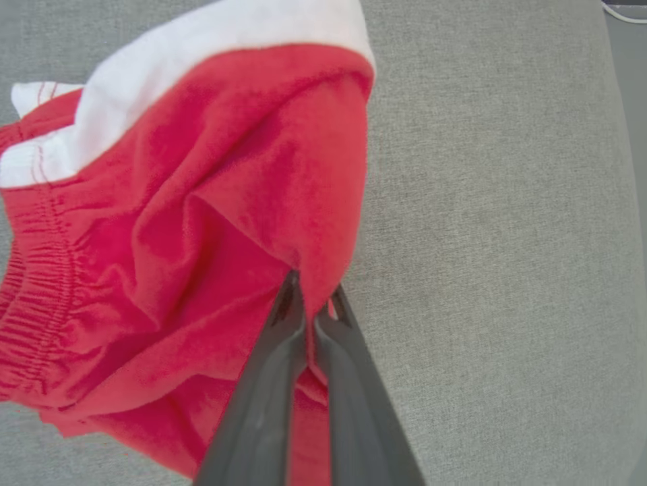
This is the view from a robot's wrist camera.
Query: How far is pixel [400, 208] from me, looking through this camera in meters?
Result: 0.174 m
Query: Can you see whether pixel [484, 236] or pixel [73, 207] is farther from the camera?
Result: pixel [484, 236]
Query: Estimate the true distance between pixel [484, 236] and pixel [400, 208]. [meters]
Result: 0.050 m
Query: What depth would a depth sensor at the camera report for pixel [428, 161] in meters?
Result: 0.178 m
Query: what depth is pixel [564, 44] at
[meters]
Result: 0.198 m
Query: Who's farther from the camera here, pixel [490, 186] or pixel [156, 276]?
Result: pixel [490, 186]
